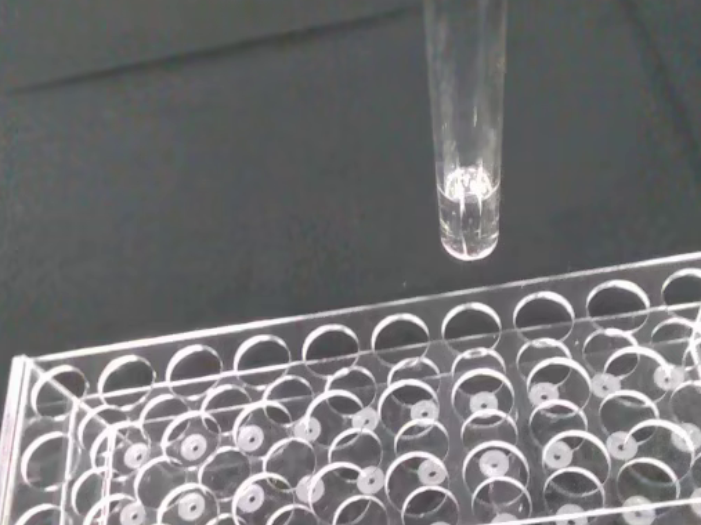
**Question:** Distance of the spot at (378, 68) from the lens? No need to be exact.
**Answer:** Roughly 45 centimeters from the viewpoint.

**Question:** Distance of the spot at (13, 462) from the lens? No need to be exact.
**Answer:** Roughly 28 centimeters from the viewpoint.

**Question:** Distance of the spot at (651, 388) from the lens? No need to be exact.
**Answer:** Roughly 32 centimeters from the viewpoint.

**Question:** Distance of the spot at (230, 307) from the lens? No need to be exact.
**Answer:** Roughly 39 centimeters from the viewpoint.

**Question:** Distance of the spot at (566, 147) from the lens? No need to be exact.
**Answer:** Roughly 40 centimeters from the viewpoint.

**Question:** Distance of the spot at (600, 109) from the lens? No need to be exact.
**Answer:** Roughly 40 centimeters from the viewpoint.

